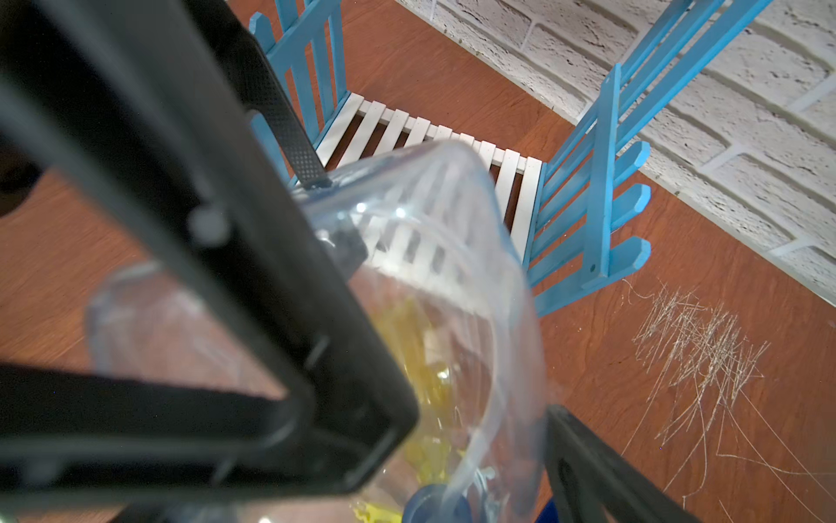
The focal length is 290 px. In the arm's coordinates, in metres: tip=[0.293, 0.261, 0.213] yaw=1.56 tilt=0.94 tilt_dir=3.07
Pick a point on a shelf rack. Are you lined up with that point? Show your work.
Shelf rack: pixel (452, 136)
Spot straight below the gripper: (385, 420)
Offset right in the image ≈ 0.078 m
Offset up in the image ≈ 0.326 m
Image right, in the arm's axes = (cos(yaw), sin(yaw)) = (cos(1.56), sin(1.56)) = (0.011, 1.000)
Image up, in the arm's axes = (-sin(yaw), cos(yaw)) = (-1.000, 0.011)
Move = offset right × image right + offset up × image up = 0.078 × (0.011, 1.000) + 0.326 × (-1.000, 0.011) = (-0.325, 0.082) m
Target = tip + move = (0.293, 0.261) + (-0.325, 0.082) = (-0.032, 0.343) m
Length of the move = √((-0.325)² + 0.082²) = 0.335 m
Lined up (within 0.02 m)? 0.335 ≥ 0.02, so no
